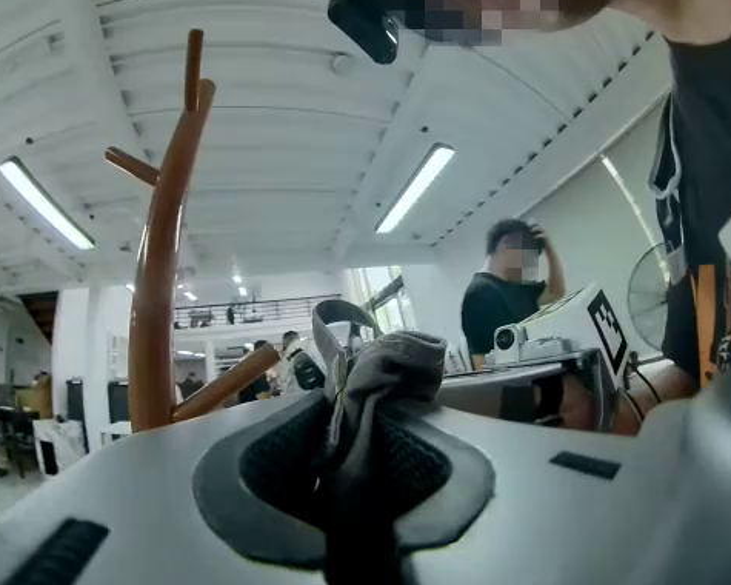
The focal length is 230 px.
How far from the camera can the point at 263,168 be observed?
176.5 cm

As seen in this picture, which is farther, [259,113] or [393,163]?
[393,163]

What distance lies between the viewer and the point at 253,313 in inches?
127.58

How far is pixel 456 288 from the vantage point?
364.5cm

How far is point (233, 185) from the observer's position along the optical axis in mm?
1857

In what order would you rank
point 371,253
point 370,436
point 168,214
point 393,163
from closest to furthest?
1. point 370,436
2. point 168,214
3. point 393,163
4. point 371,253

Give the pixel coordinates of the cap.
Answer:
(387, 373)

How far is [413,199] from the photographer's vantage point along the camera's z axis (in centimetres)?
213.7

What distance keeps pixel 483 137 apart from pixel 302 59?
1700mm

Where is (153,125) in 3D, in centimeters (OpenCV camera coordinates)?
(-149.3, -118.6, 100.6)

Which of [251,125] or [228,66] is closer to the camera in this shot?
[228,66]

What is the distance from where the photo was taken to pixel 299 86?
112.8 centimetres

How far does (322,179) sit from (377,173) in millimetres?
541

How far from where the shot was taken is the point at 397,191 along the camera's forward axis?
2.458 meters

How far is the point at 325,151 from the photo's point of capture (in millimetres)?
1736

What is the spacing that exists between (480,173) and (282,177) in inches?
84.12

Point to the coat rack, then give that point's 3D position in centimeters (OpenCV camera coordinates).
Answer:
(157, 299), at (-16.7, 0.9, 14.6)

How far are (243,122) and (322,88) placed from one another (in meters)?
0.615

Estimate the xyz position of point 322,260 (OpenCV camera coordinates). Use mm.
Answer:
(-643, -473, 3409)
